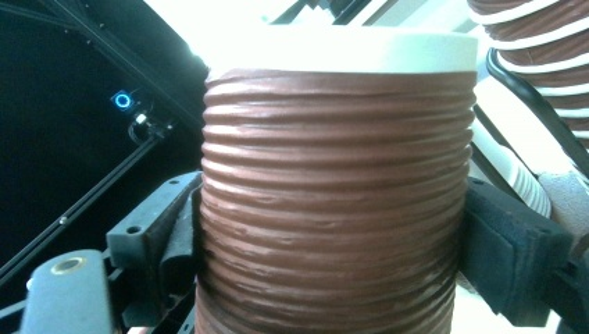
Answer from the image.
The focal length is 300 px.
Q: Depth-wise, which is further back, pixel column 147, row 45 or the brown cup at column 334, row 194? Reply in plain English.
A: It would be pixel column 147, row 45.
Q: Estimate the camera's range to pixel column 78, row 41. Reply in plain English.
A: The depth is 1285mm.
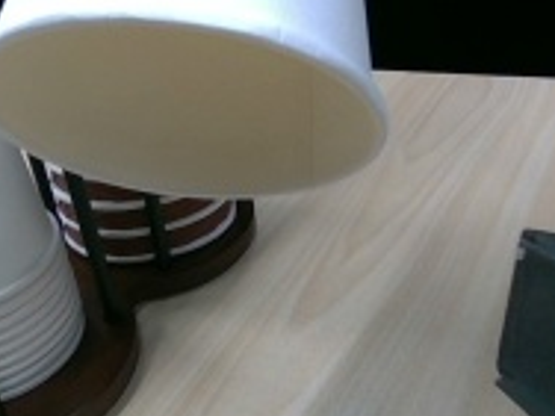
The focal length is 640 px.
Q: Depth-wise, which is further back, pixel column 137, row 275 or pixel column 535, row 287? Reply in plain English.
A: It would be pixel column 137, row 275.
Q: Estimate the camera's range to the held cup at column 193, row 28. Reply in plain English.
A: The depth is 92mm.
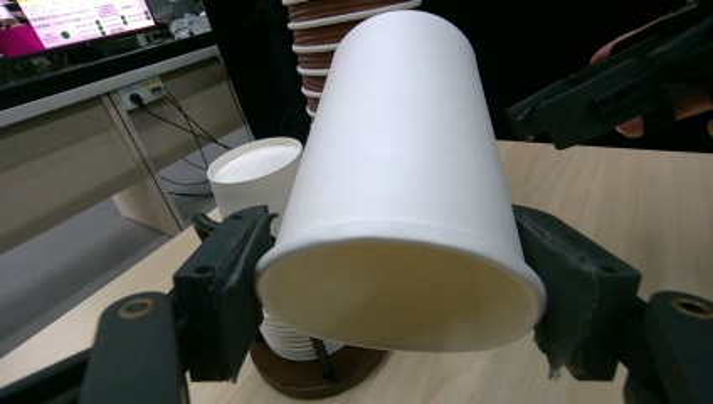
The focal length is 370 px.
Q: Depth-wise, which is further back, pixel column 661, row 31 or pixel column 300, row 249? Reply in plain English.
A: It would be pixel column 661, row 31.
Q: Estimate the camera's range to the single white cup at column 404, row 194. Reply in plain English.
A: The depth is 60mm.
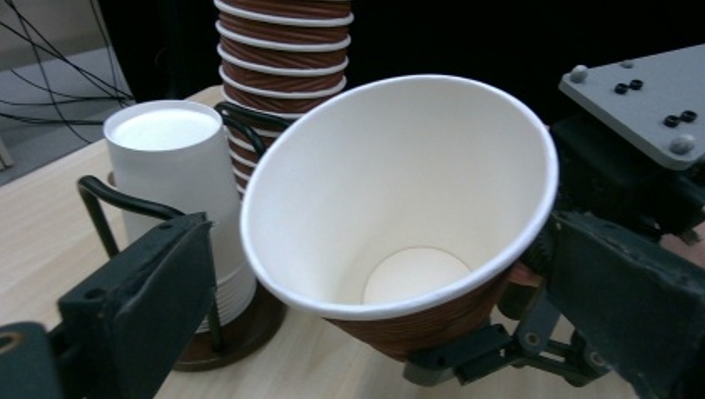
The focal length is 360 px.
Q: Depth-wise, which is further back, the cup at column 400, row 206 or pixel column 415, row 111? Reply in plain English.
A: It would be the cup at column 400, row 206.
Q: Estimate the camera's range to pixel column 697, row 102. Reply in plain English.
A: The depth is 128mm.
